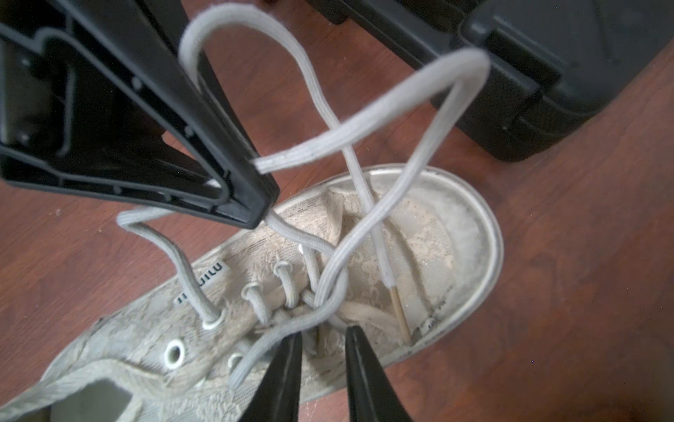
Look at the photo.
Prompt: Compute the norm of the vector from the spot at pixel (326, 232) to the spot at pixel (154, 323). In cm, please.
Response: about 7.7 centimetres

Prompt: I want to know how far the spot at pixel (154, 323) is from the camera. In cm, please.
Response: about 9.4 centimetres

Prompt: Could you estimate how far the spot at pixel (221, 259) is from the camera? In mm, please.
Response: about 110 millimetres

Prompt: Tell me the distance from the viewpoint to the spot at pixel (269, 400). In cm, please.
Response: about 6.1 centimetres

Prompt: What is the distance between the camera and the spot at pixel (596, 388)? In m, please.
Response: about 0.124 metres

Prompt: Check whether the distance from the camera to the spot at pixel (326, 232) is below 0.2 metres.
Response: yes

